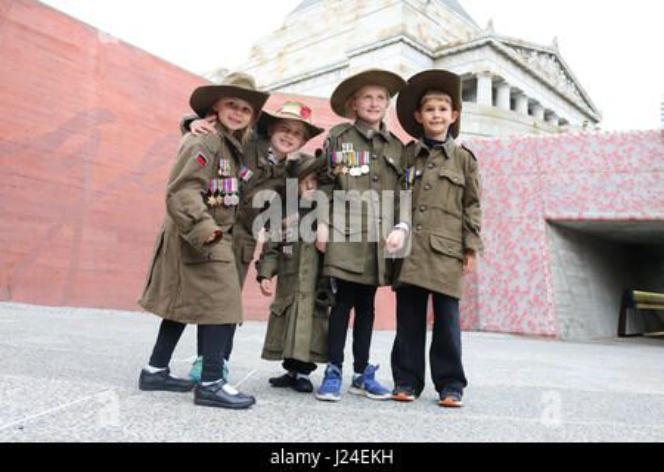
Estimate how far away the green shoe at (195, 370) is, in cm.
251.5
